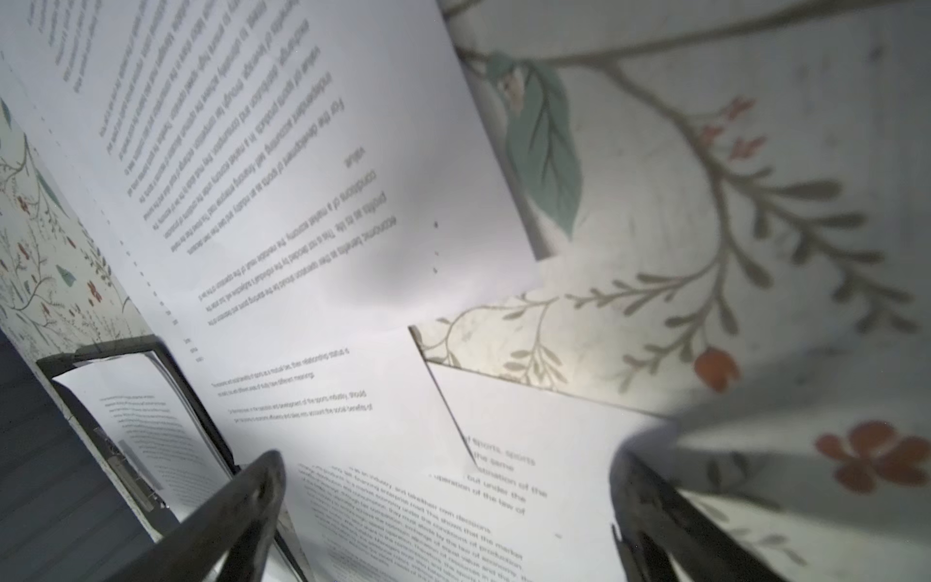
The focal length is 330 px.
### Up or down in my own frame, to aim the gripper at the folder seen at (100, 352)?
down

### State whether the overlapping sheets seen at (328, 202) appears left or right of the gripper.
left

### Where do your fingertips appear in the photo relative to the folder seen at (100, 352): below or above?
below

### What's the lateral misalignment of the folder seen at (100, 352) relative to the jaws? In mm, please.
left by 306

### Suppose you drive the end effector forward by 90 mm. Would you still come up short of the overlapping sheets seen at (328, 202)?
no

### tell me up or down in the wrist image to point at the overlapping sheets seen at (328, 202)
up

